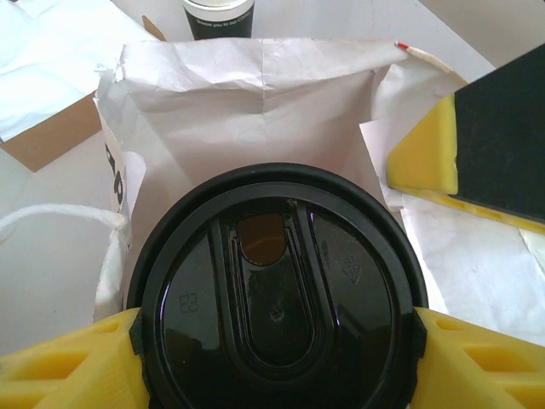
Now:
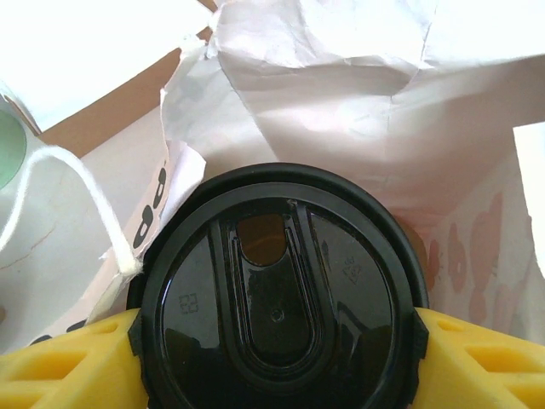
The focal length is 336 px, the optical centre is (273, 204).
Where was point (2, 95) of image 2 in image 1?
out of view
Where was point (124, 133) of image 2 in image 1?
[82, 145]
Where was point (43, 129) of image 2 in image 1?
[4, 140]
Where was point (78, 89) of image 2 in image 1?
[38, 106]
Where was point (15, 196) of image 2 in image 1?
out of view
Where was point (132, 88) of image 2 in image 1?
[87, 104]
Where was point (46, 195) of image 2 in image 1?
[7, 202]
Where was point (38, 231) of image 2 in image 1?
out of view
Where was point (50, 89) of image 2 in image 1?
[12, 107]
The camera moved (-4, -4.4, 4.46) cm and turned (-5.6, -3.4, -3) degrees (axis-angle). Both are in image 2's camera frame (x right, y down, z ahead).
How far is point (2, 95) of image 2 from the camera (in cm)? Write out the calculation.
Same point in image 1: out of view, so can't triangulate
Depth ≈ 31.8 cm
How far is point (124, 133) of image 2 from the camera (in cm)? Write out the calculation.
Same point in image 1: (82, 145)
Lens distortion: small
Without the rotation = (82, 145) rotated by (5.6, 3.4, 3) degrees = (108, 103)
Disparity in y = 103 - 133 = -30 px
Pixels from centre = 103 - 204 = -101 px
Depth = (focal length * move down - pixels from centre * move ahead) / disparity = (336 * (-4.4) - (-101) * 4.46) / (-30) = (-1478.4 - (-450.46)) / (-30) = -1027.94 / (-30) = 34.3 cm
